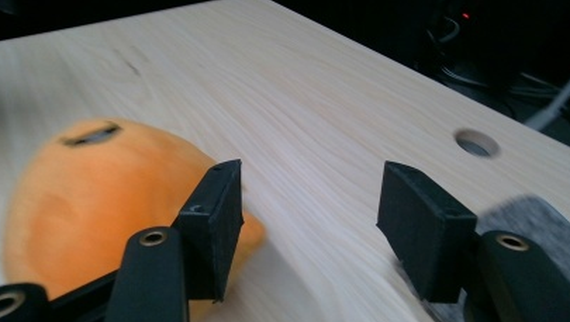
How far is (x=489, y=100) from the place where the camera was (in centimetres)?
160.3

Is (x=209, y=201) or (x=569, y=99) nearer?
(x=209, y=201)

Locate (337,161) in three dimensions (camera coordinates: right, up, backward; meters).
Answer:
(0.053, 0.000, -0.314)

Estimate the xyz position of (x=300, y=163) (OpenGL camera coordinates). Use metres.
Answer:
(0.015, -0.003, -0.308)

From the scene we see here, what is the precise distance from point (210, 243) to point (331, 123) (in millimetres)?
305

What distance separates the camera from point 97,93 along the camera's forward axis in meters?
0.373

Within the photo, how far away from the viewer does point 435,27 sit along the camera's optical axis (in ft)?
5.156

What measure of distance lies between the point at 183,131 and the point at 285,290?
20.2 centimetres

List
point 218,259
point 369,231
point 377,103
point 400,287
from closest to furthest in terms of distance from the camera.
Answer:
point 218,259, point 400,287, point 369,231, point 377,103

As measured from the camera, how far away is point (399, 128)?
35.9cm

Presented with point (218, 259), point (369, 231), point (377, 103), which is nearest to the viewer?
point (218, 259)

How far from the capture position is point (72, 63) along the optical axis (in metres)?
0.418

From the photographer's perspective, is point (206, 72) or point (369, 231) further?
point (206, 72)

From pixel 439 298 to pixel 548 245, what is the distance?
22.9cm

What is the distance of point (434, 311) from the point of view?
0.666 feet

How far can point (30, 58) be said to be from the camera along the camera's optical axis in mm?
424

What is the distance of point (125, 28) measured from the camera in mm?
506

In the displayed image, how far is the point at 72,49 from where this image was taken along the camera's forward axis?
0.446 metres

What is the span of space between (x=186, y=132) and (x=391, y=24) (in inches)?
58.38

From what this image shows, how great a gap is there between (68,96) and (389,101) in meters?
0.400

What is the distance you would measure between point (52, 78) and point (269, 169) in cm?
32.3

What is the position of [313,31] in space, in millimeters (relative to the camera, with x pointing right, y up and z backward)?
(50, 229, -540)
